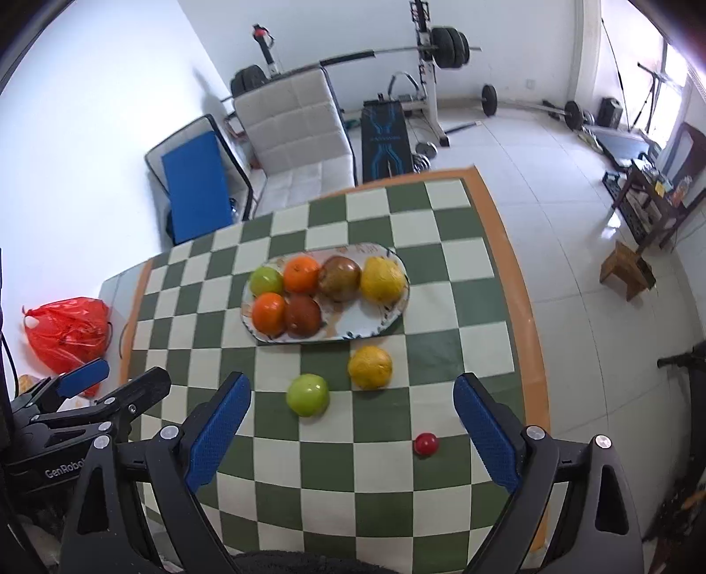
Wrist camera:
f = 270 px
### Any idea how wide the brown fruit seen at 302,315 is? No need to be exact. Reply in plain English.
2 in wide.

### How far off is the brown fruit seen at 302,315 from whoever took this picture? No need to be exact. Reply in plain English.
Maybe 15 in.

